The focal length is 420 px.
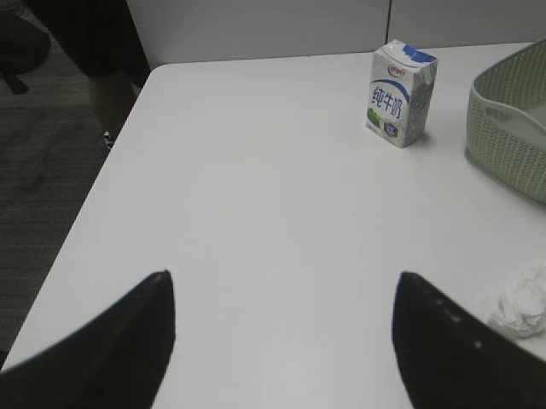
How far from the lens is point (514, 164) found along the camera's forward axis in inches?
16.54

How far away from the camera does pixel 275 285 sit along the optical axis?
0.40 meters

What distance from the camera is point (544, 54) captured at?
488 millimetres

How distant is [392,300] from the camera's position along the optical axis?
14.67 inches

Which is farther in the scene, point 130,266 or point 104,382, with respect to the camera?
point 130,266

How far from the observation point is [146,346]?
0.10 meters

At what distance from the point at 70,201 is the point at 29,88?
0.92 meters

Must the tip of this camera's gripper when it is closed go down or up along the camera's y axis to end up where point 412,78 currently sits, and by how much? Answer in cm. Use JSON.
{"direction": "up", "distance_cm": 15.0}

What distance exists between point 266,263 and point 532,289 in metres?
0.24

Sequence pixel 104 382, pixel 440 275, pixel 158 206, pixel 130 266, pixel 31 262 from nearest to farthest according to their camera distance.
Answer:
pixel 104 382, pixel 440 275, pixel 130 266, pixel 158 206, pixel 31 262

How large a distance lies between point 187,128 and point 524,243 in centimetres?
42.4

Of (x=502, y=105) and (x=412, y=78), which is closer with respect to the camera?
(x=502, y=105)

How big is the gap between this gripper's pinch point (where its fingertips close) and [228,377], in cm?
25.2

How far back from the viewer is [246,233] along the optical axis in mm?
442

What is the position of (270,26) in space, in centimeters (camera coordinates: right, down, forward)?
(-0.5, -25.8, 66.3)

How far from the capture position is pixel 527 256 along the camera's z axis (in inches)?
15.40

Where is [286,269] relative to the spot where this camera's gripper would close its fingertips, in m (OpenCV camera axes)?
(0.010, 0.045, 0.285)

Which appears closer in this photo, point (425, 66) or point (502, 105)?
point (502, 105)

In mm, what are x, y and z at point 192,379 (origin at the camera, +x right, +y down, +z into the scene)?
(-65, 153, 341)

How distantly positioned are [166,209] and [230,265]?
0.11 meters

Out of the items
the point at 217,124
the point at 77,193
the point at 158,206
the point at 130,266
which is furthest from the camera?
the point at 77,193

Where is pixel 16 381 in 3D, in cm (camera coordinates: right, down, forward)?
(-4.1, 3.1, 6.8)

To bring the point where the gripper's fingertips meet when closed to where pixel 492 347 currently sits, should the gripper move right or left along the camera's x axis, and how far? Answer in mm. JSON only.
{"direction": "right", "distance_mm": 39}

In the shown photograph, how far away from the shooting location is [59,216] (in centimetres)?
141.5

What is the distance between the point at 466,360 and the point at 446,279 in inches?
13.05

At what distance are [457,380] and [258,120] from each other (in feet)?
1.71

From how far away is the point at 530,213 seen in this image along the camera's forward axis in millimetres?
425
